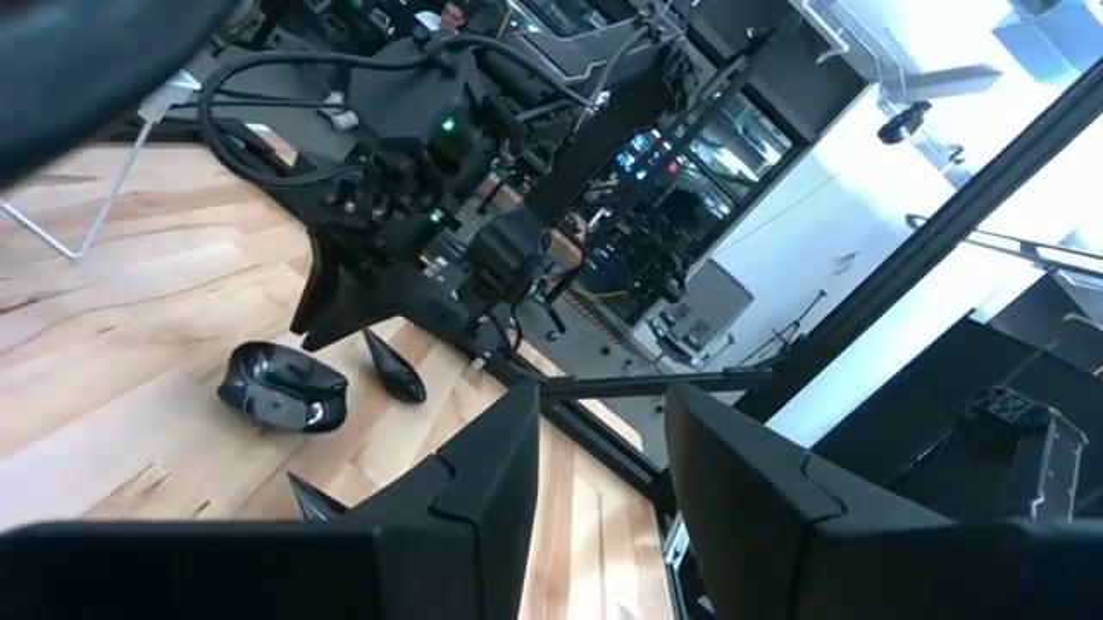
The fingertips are 26.2 cm off the tabletop.
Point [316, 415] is 2.7 cm above the tabletop.
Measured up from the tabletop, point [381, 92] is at 23.8 cm.
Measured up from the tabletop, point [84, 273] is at 0.0 cm.
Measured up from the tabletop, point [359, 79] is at 23.5 cm.
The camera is 29.9 cm above the tabletop.
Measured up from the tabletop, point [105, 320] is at 0.0 cm.
